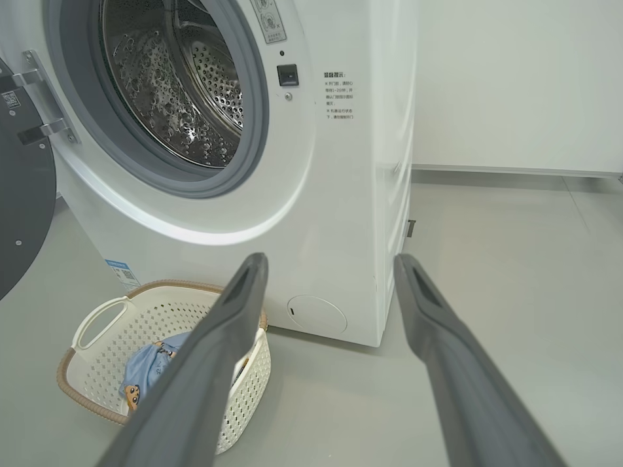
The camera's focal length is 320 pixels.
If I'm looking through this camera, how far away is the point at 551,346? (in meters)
about 0.549 m
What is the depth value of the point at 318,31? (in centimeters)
about 31.4 cm
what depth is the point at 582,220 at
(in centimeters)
about 83.6 cm
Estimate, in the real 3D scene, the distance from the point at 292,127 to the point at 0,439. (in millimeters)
about 734 mm
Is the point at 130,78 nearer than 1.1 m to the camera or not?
yes
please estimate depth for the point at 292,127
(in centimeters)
about 39.2 cm
